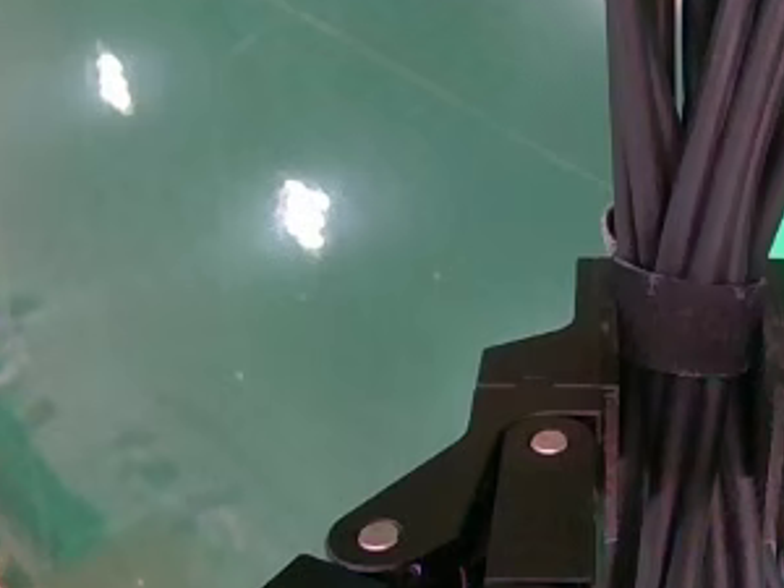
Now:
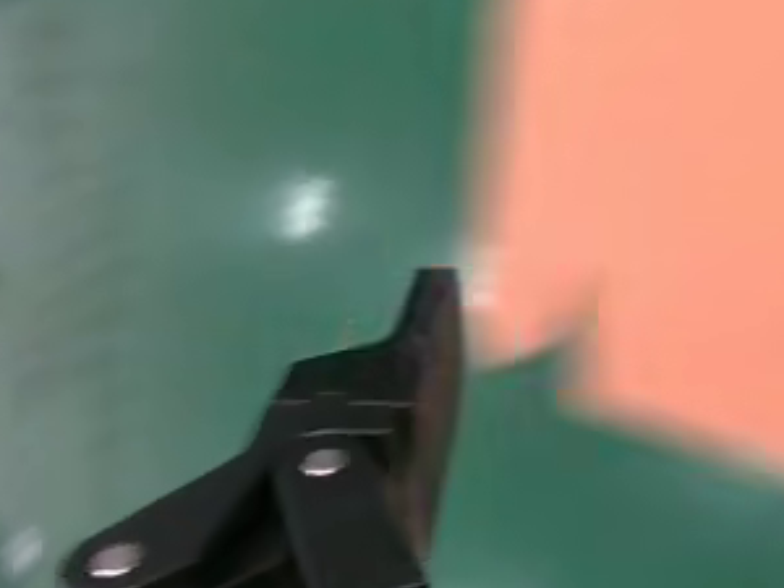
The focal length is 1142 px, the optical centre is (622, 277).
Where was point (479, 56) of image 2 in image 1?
out of view
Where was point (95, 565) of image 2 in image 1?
on the gripper
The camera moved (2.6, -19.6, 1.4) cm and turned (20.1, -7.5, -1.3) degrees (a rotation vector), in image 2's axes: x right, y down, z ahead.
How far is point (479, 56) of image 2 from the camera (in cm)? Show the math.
Match in image 1: out of view, so can't triangulate
Depth: about 54.9 cm
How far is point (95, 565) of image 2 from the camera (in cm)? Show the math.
Match in image 1: it moves with the camera, so can't triangulate
Depth: about 10.4 cm
